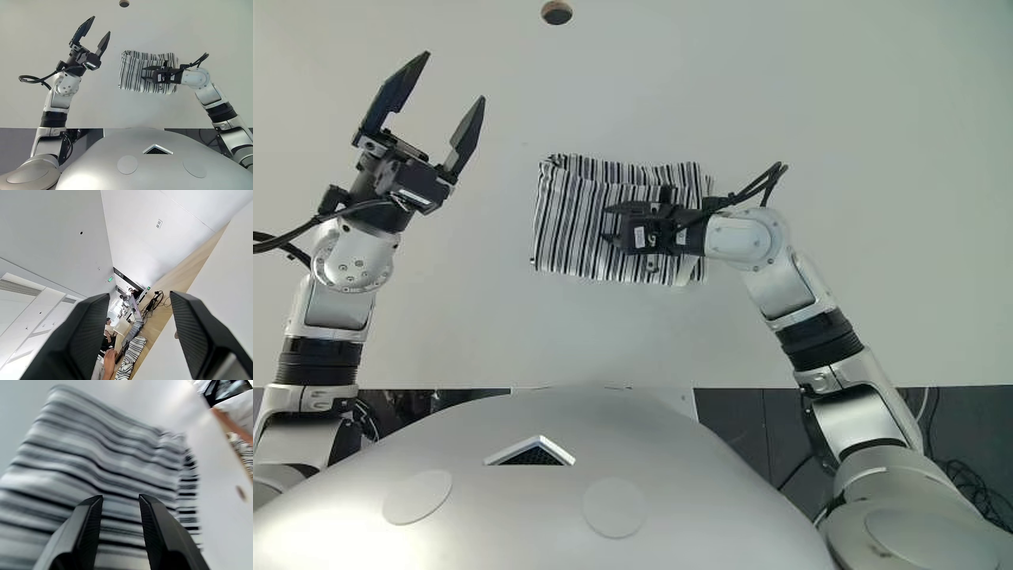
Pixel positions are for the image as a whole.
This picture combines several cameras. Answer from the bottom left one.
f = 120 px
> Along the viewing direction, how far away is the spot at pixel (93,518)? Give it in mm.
74 mm.
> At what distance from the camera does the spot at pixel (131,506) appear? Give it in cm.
Maybe 12.0 cm.
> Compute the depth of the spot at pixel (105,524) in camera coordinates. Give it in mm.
Somewhere near 102 mm.
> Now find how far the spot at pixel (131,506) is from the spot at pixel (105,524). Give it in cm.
About 3.1 cm, straight-line.
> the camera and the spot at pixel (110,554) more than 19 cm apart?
no
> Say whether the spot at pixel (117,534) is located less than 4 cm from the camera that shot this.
no
